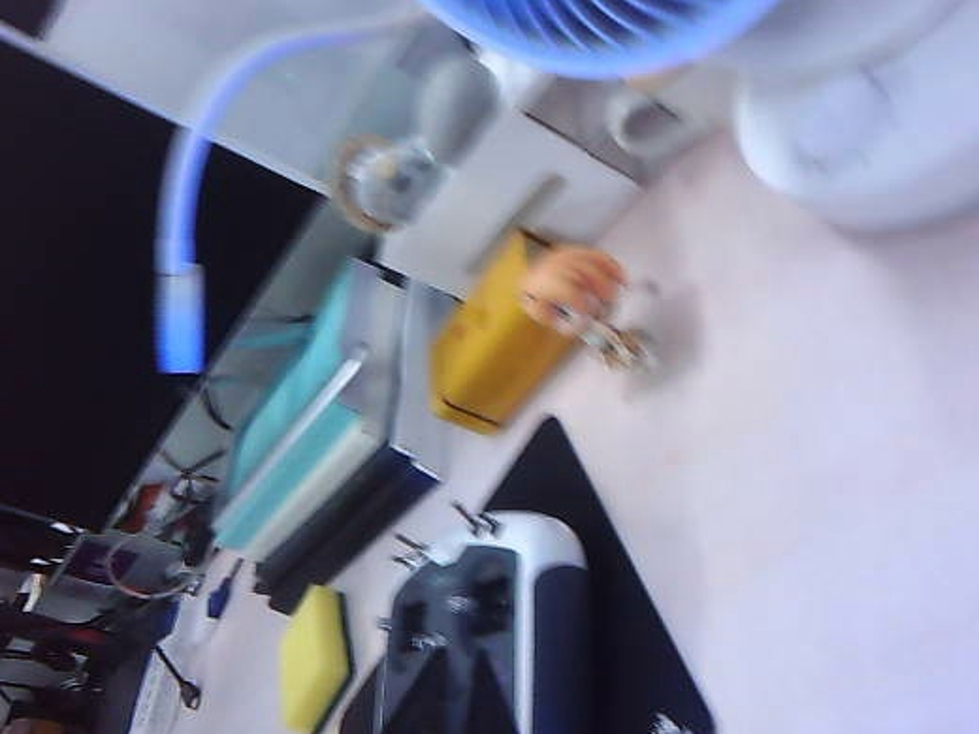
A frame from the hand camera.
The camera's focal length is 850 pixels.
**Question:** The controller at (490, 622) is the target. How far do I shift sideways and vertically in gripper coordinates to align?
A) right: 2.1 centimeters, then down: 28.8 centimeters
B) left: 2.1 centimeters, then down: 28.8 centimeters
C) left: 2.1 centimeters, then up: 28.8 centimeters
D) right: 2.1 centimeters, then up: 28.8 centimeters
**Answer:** B

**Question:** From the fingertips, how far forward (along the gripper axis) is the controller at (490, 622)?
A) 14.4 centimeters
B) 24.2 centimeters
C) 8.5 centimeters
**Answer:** B

